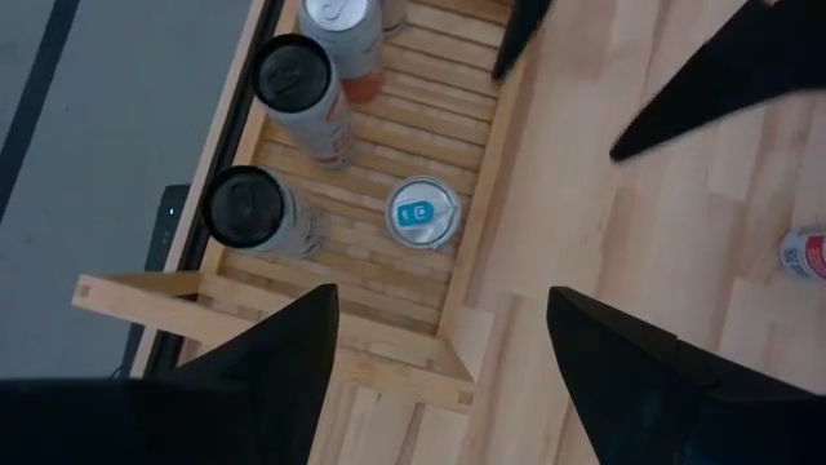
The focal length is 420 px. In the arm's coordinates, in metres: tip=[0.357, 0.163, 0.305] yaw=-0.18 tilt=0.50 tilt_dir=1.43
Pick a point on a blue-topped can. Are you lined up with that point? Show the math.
Blue-topped can: pixel (423, 212)
Spot straight below the gripper: (433, 303)
Error right in the image ≈ -0.008 m
Error up in the image ≈ 0.063 m
Image right, in the arm's axes = (cos(yaw), sin(yaw)) = (cos(-0.18), sin(-0.18)) = (0.984, -0.179)
Image up, in the arm's axes = (-sin(yaw), cos(yaw)) = (0.179, 0.984)
Move = error right * image right + error up * image up = -0.008 * (0.984, -0.179) + 0.063 * (0.179, 0.984) = (0.003, 0.063) m
Goal = tip + move = (0.357, 0.163) + (0.003, 0.063) = (0.360, 0.226) m
Length of the move = sqrt(0.003^2 + 0.063^2) = 0.063 m
Lined up (within 0.02 m)? 0.063 >= 0.02, so no
